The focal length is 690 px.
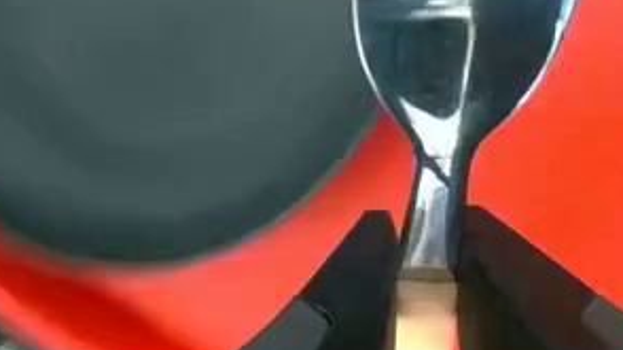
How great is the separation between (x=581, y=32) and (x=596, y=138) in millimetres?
29

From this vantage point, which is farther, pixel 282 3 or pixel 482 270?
pixel 282 3

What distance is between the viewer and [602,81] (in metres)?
0.178

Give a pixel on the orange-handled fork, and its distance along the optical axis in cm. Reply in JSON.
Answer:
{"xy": [463, 11], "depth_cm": 8.1}

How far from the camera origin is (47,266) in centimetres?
28.3

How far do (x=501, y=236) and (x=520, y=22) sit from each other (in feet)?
0.095

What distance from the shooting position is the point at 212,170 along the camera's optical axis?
0.755 ft

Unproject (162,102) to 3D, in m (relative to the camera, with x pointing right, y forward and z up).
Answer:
(-0.050, 0.234, 0.025)

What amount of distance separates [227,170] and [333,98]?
45 millimetres

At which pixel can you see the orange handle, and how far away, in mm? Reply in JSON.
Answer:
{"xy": [420, 291], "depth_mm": 91}

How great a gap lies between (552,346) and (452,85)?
0.034 meters

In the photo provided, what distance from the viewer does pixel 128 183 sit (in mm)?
244

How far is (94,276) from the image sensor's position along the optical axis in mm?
278

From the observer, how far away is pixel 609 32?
0.175m

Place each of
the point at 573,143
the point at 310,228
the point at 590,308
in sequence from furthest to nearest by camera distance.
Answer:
1. the point at 310,228
2. the point at 573,143
3. the point at 590,308

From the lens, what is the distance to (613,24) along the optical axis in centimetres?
17.4

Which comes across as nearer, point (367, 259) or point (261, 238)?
point (367, 259)

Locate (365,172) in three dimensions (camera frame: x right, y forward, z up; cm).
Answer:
(1.7, 21.5, 0.1)

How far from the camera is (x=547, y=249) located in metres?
0.194
